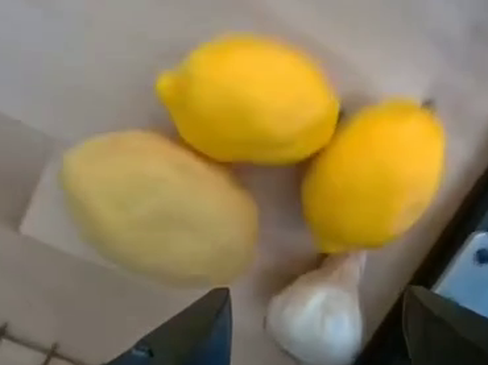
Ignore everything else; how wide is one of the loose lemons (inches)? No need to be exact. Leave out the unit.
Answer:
2
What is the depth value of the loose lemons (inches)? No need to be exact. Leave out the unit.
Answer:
6
